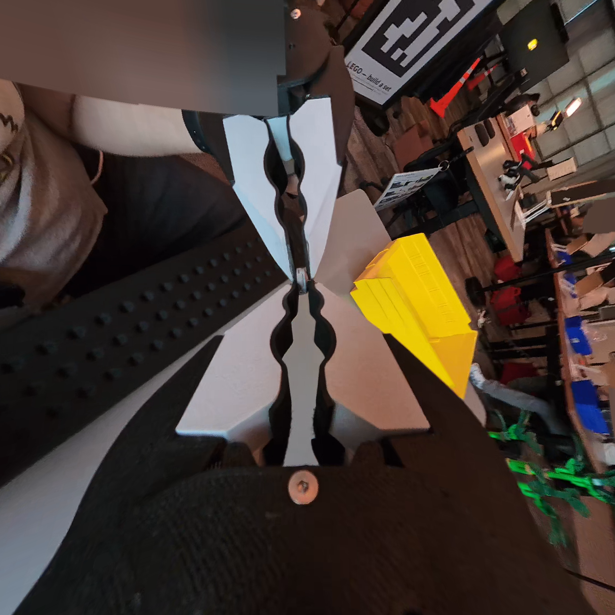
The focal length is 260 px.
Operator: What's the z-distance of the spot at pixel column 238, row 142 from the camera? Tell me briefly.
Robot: Close to 0.15 m.
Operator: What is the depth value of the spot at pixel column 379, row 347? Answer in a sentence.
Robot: The spot at pixel column 379, row 347 sits about 0.09 m away.
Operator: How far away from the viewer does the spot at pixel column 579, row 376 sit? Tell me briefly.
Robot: Around 1.97 m.
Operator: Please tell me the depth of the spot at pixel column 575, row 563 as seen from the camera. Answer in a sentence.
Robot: I'd estimate 3.03 m.
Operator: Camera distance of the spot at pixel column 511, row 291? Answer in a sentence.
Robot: It's about 3.36 m away.
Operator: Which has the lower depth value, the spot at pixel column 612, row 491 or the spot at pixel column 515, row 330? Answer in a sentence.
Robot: The closer one is the spot at pixel column 612, row 491.
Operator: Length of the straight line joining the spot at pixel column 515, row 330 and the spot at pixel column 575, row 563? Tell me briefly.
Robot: 2.79 m
